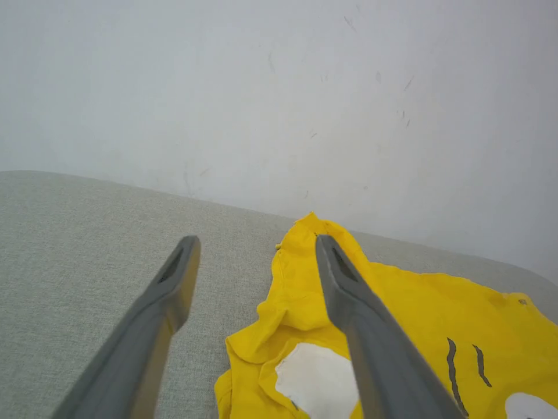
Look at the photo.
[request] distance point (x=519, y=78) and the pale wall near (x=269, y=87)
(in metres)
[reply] 0.499 metres.
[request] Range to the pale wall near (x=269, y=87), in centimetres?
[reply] 52.8 centimetres.
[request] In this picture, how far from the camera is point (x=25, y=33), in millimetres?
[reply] 444 millimetres.
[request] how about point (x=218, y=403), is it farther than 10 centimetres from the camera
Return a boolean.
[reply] True
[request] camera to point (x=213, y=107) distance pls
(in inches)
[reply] 21.1 inches.
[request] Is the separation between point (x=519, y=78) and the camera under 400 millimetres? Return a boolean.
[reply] False
